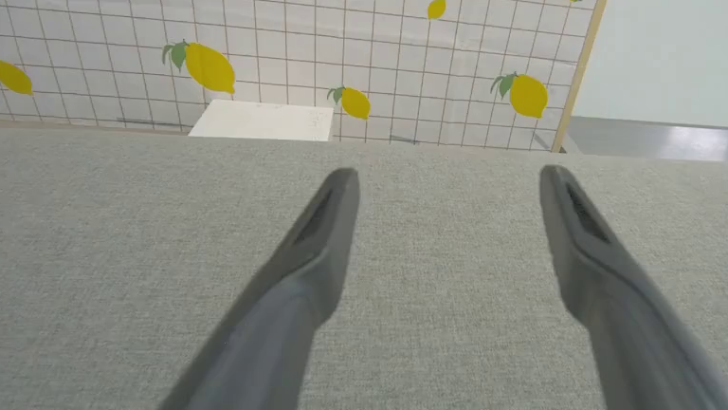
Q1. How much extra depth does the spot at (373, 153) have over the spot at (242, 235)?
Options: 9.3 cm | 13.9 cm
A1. 9.3 cm

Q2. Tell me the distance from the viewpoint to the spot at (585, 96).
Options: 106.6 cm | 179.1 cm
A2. 106.6 cm

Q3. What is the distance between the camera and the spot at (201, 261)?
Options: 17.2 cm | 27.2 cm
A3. 27.2 cm

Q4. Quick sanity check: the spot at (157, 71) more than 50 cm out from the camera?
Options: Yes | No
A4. Yes

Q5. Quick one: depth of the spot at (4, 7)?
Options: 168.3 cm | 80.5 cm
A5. 80.5 cm

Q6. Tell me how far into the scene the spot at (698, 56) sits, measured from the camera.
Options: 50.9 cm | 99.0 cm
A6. 99.0 cm

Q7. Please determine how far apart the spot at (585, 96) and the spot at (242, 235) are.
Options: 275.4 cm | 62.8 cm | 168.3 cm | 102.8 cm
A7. 102.8 cm

